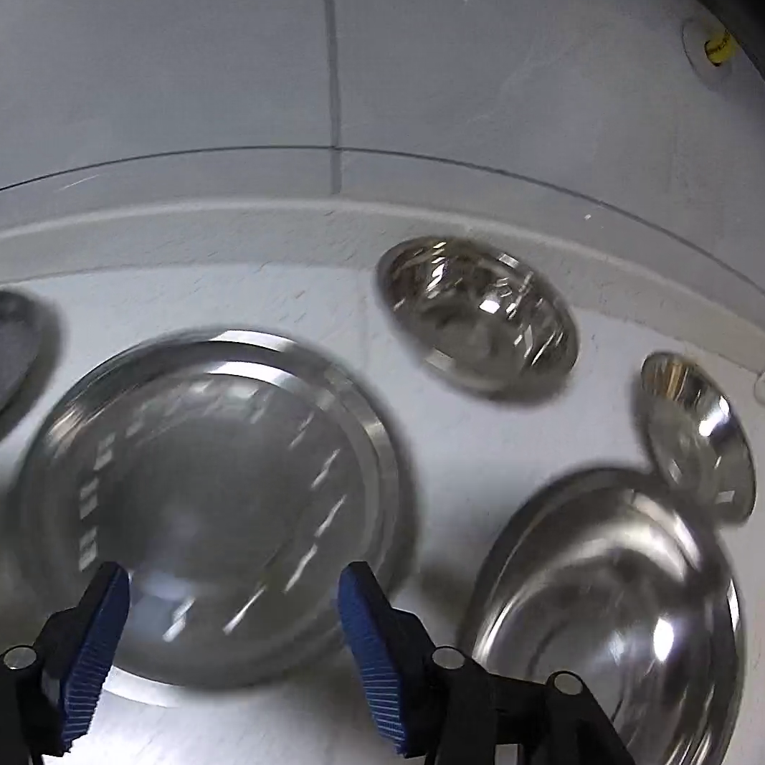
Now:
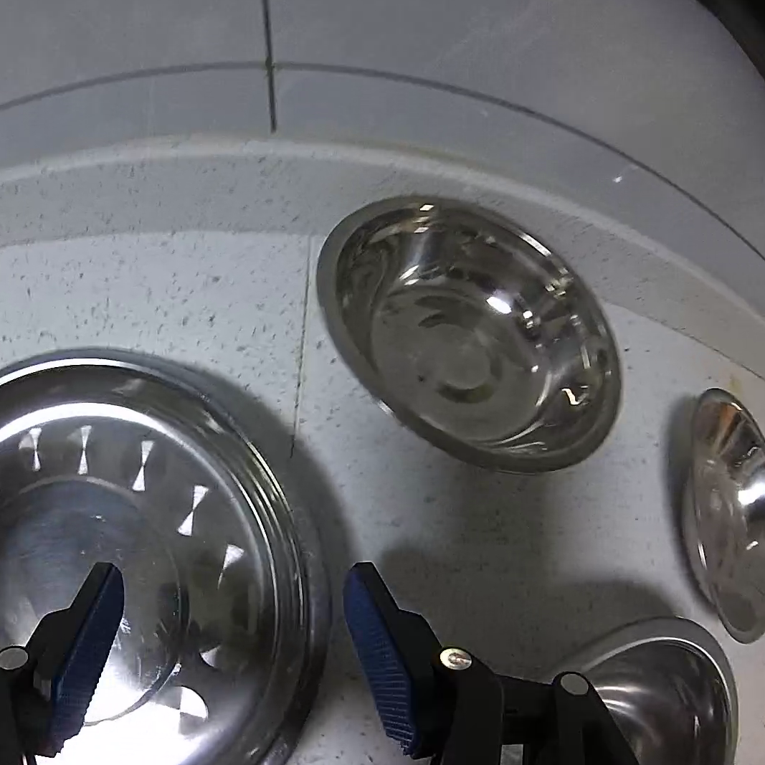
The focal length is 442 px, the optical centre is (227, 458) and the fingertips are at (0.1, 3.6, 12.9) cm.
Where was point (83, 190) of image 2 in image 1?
[191, 229]
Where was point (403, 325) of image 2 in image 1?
[430, 323]
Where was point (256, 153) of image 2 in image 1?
[323, 208]
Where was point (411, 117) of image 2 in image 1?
[427, 182]
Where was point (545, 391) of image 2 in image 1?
[526, 355]
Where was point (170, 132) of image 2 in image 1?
[261, 191]
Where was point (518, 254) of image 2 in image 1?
[498, 270]
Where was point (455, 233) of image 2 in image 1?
[458, 260]
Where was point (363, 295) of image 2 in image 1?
[403, 300]
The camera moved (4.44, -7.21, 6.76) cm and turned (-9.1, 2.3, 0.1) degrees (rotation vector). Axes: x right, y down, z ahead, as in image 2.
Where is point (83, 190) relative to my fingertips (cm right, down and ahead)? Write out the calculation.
Same point in image 1: (191, 229)
Lens distortion: too large to triangulate
Estimated depth ≈ 20.6 cm
Right of the camera ≈ -8.1 cm
Down from the camera ≈ -15.1 cm
Offset = (right, down, depth) − fingertips = (-8.1, -15.1, 20.6) − (0.1, 3.6, 12.9) = (-8.2, -18.7, 7.7) cm
If I closed now, would that point be between the fingertips? no
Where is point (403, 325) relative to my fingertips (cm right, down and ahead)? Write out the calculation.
Same point in image 1: (430, 323)
Lens distortion: too large to triangulate
Estimated depth ≈ 18.0 cm
Right of the camera ≈ 7.8 cm
Down from the camera ≈ -6.0 cm
Offset = (right, down, depth) − fingertips = (7.8, -6.0, 18.0) − (0.1, 3.6, 12.9) = (7.7, -9.6, 5.1) cm
If I closed now, would that point be between the fingertips? no
